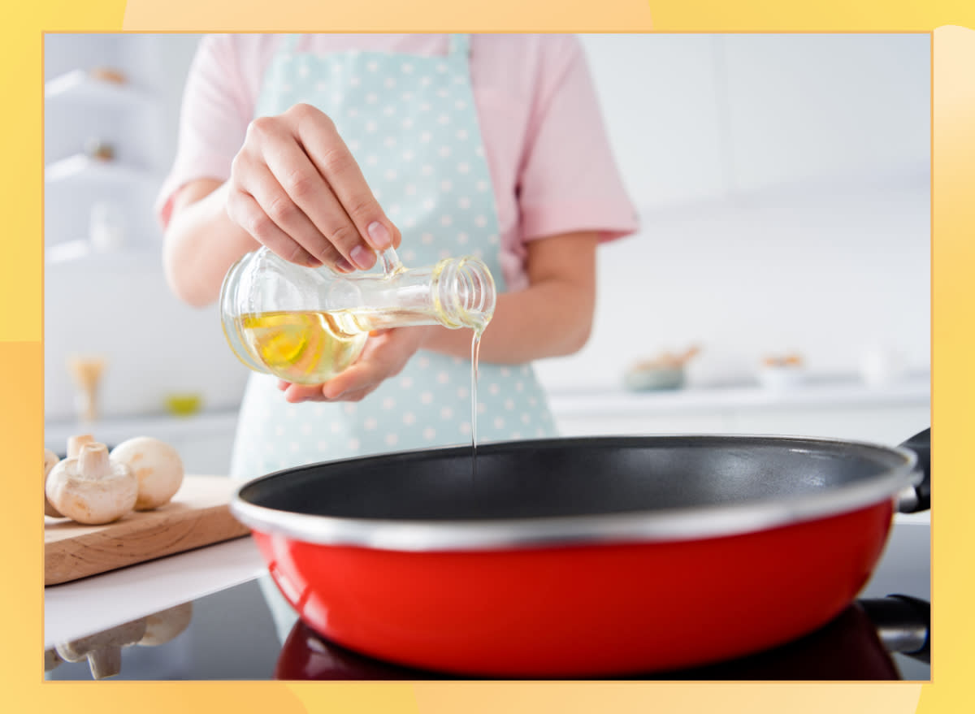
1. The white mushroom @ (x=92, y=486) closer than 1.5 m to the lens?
Yes.
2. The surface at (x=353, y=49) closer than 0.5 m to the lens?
No.
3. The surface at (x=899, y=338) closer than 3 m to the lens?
Yes.
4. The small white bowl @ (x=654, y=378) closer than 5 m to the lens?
Yes.
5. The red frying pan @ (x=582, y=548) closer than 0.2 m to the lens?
No.
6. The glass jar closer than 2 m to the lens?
Yes.
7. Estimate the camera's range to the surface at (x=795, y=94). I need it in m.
1.944 m.
